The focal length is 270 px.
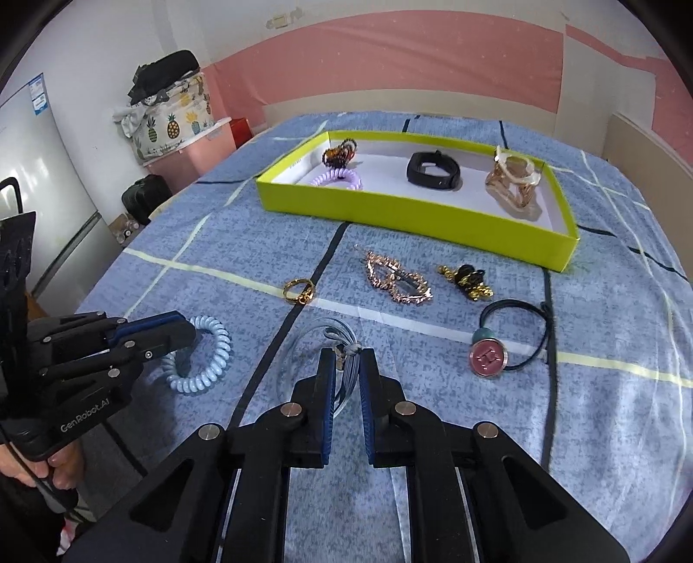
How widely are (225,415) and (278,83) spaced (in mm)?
1772

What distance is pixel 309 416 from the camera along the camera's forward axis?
0.072 m

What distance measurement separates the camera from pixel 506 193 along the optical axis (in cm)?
19.3

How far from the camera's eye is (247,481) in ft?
0.145

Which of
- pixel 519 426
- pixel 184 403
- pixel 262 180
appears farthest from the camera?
pixel 262 180

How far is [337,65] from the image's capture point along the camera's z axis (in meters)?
1.046

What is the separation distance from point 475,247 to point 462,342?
79mm

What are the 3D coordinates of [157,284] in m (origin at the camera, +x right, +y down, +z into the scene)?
(-0.177, -0.006, 0.207)

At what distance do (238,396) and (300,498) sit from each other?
6.5 cm

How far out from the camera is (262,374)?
0.139m

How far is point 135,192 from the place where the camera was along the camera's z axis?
1.048m

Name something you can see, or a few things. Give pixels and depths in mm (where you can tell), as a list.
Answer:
- gold ring (299, 290)
- yellow-green box (390, 212): 189 mm
- rose-gold clip (399, 282): 168 mm
- pink charm (490, 357): 119 mm

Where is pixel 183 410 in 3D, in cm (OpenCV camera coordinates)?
(-9.6, 7.1, 12.6)

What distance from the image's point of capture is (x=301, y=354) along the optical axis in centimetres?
14.4

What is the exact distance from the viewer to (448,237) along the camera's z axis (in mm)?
182

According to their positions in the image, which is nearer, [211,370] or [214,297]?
[211,370]

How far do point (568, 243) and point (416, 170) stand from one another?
0.153 metres
